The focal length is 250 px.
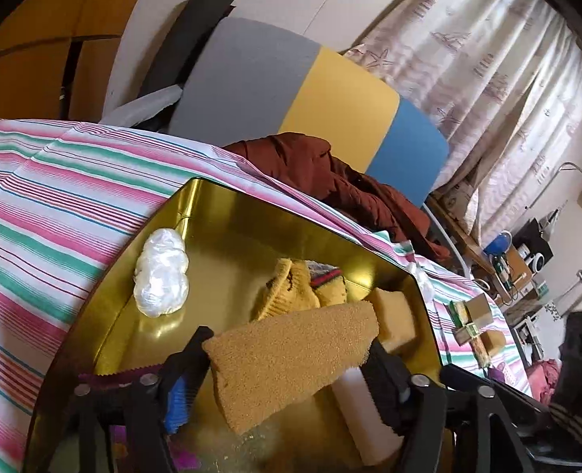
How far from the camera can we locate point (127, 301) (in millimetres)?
147

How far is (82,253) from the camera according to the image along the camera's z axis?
15.5cm

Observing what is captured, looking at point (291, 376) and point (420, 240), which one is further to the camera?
point (420, 240)

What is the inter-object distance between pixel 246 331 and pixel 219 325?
0.103 m

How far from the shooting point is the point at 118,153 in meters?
0.270

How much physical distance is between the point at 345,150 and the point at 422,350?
811 millimetres

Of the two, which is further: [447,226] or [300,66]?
[447,226]

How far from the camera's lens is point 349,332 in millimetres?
92

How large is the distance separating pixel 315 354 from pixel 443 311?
0.425 m

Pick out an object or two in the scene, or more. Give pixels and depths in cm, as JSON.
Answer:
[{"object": "tan wedge-shaped sponge", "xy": [290, 354], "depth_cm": 8.2}]

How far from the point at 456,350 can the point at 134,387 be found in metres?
0.444

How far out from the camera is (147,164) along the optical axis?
0.280 metres

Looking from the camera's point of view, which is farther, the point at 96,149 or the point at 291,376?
the point at 96,149

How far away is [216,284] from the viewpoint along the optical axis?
0.661 ft

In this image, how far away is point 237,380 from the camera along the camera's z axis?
73 millimetres

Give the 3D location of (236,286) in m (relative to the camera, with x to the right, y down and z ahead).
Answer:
(-0.048, 0.044, 0.211)

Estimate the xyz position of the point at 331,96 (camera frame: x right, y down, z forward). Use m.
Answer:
(0.148, -0.509, 0.778)

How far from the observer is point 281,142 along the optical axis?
0.500 metres
